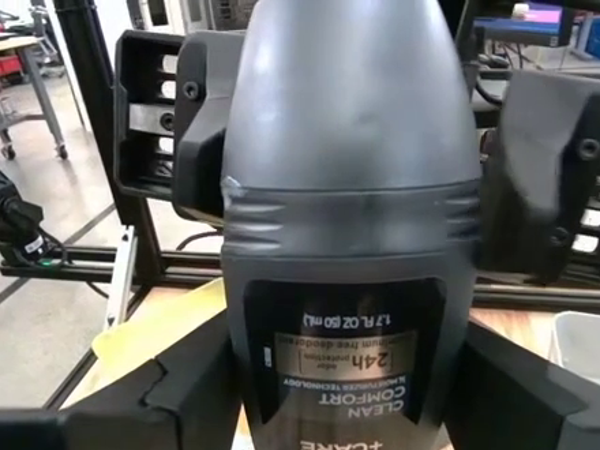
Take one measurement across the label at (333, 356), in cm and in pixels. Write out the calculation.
Actual span ≈ 2.4 cm
Edge pixels: (276, 357), (413, 356)
Apparent span = √((413 − 276)² + (357 − 356)²) = 137 px
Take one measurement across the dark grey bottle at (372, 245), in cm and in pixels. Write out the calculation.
Actual span ≈ 4.2 cm
Edge pixels: (224, 245), (475, 245)
Apparent span = 475 − 224 = 251 px
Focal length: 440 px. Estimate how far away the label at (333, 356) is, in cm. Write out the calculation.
Distance = focal length × actual span / apparent span = 440 × 2.4 / 137 = 7.7 cm
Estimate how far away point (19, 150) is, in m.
4.133
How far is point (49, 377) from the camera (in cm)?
171.6
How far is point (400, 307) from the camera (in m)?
0.072
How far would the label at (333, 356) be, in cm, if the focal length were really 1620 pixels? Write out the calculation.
Distance = focal length × actual span / apparent span = 1620 × 2.4 / 137 = 28.4 cm
